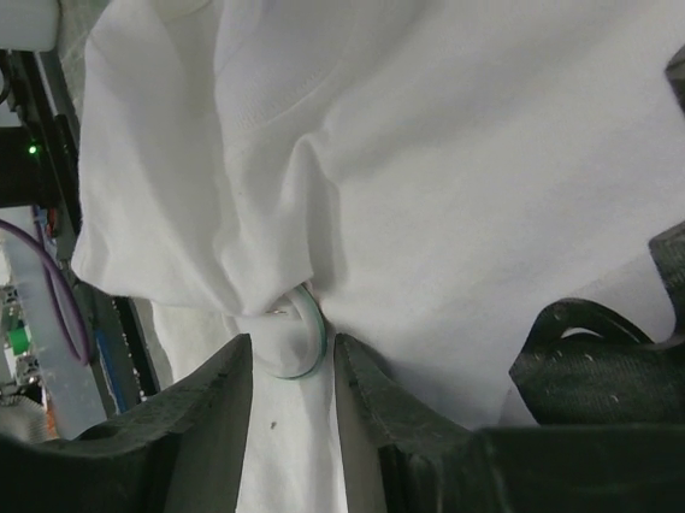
Input: Which side would I find the white garment at <464, 163> on relative to my fingers, left or right?
Output: Right.
Input: Report the depth value at the white garment at <464, 163>. Report lengths in centimetres.
Output: Roughly 10.1 centimetres.
